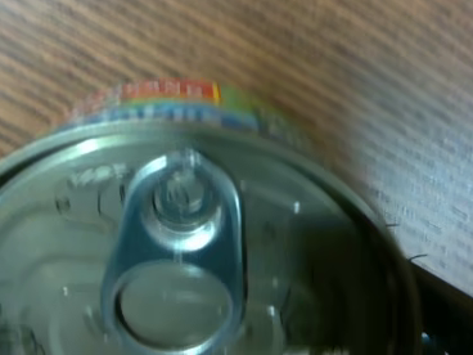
Report fingertip-to-metal can @ (176, 239) range. Give it in centimetres.
about 3.7 cm

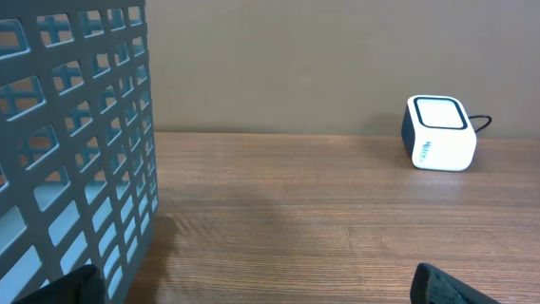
Report fingertip-to-basket @ (58, 142) range. Give it in centimetres.
about 12.7 cm

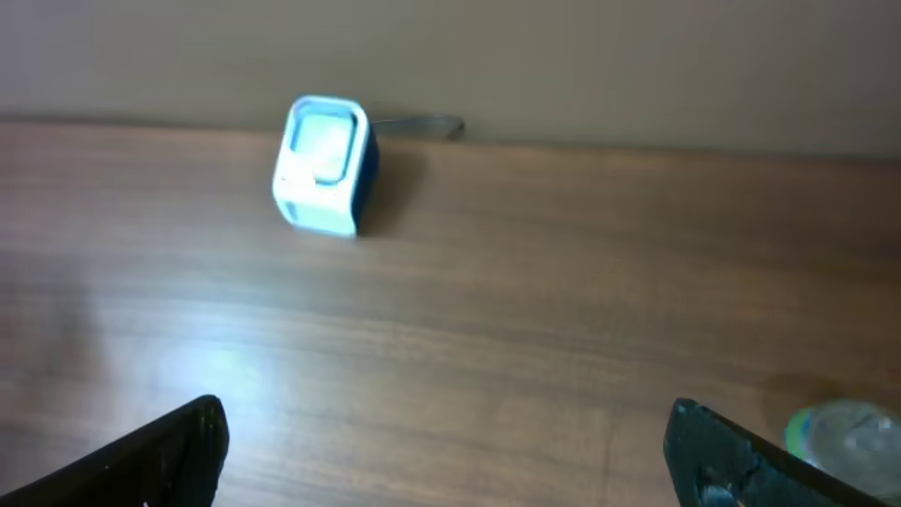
Report fingertip-to-pale round blob @ (843, 426) range. Give it in centimetres.
about 41.8 cm

